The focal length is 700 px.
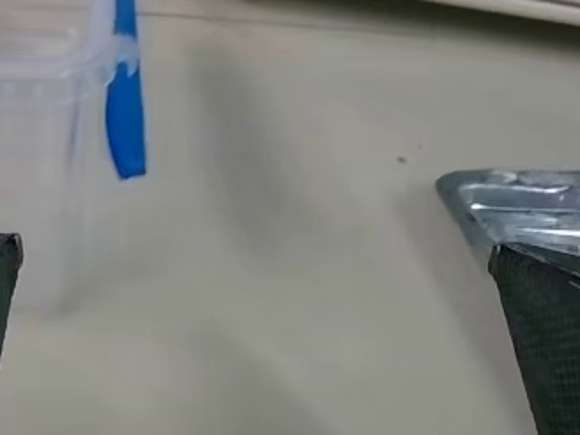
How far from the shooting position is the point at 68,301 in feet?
0.557

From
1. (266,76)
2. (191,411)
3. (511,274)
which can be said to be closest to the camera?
(511,274)

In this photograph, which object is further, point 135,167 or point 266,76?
point 266,76

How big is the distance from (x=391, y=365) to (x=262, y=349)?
0.105ft

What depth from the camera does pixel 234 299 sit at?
18.2cm

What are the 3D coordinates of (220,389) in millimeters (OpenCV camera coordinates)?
(-16, 39, 157)

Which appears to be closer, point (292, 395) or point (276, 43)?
point (292, 395)

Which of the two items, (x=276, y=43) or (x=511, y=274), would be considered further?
(x=276, y=43)

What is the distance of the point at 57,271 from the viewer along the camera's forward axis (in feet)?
0.518

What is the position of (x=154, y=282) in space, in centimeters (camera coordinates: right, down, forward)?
(-3.6, 1.7, 18.3)

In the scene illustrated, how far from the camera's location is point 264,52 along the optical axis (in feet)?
1.074

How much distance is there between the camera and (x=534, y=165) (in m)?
0.271

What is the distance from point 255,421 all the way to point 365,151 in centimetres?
13.4

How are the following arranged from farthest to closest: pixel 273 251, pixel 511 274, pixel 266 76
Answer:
pixel 266 76 → pixel 273 251 → pixel 511 274

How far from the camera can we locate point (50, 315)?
16.5 cm

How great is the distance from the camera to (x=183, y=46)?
31.8 centimetres

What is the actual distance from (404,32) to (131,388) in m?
0.277

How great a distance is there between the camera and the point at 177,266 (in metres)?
0.190

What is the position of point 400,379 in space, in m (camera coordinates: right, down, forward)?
(0.026, 0.039, 0.170)

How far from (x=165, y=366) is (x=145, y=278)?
0.104ft

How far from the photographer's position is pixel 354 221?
0.222 metres

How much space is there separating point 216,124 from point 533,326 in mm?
182

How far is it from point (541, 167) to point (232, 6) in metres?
0.184
